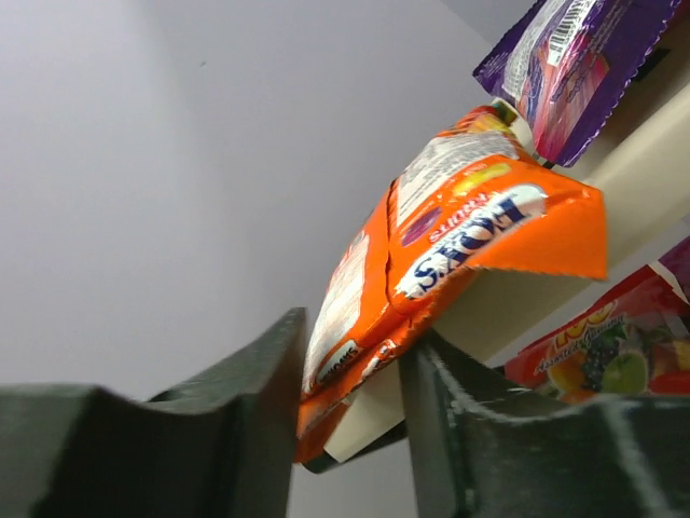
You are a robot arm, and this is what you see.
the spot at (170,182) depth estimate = 0.446 m
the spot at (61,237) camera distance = 0.416 m
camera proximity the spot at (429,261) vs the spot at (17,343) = The spot at (429,261)
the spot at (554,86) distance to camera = 0.117 m
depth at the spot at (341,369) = 0.123 m
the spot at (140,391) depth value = 0.403 m
